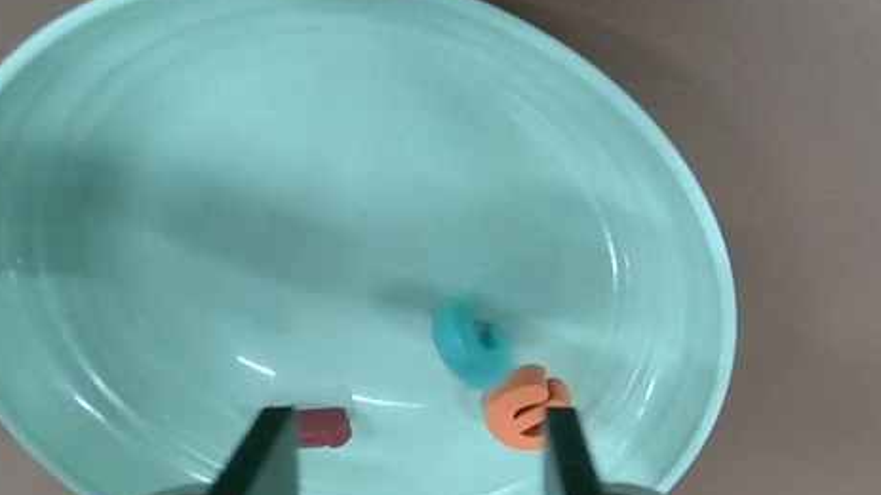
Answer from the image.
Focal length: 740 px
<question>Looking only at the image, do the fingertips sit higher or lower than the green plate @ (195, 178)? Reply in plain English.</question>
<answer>In the image, the fingertips appear lower than the green plate @ (195, 178).</answer>
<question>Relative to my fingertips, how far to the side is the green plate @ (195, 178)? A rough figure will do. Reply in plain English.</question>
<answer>Lining my fingers up with the green plate @ (195, 178) takes a sideways move of 2 in to the left.</answer>
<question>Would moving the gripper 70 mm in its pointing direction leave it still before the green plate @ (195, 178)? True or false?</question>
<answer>False</answer>
